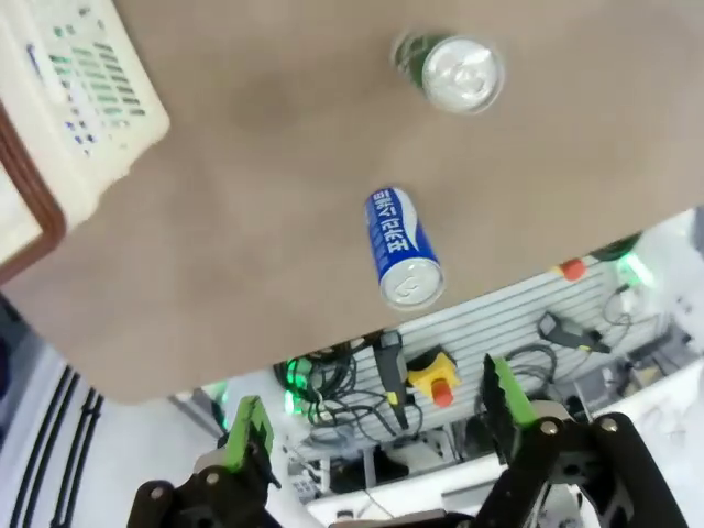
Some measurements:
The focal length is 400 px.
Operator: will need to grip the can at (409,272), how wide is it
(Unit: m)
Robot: Around 0.046 m.
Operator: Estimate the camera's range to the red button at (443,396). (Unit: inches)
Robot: Around 27.5 in.
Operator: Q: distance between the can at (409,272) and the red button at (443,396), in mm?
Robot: Around 470 mm.
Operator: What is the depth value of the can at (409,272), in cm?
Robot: Around 30.7 cm.
